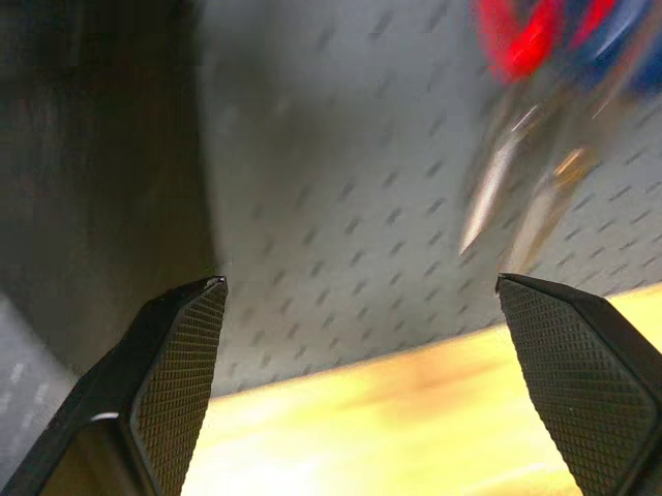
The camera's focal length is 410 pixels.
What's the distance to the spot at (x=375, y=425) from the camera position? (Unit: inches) 11.0 inches or so.
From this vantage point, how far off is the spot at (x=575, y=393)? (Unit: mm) It's roughly 73 millimeters from the lens.
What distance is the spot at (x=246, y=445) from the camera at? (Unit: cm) I'd estimate 28.4 centimeters.
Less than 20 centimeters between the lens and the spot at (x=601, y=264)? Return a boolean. false
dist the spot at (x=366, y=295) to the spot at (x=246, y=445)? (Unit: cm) Approximately 13.8 centimeters.
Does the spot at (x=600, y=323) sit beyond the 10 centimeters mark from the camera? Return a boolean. false
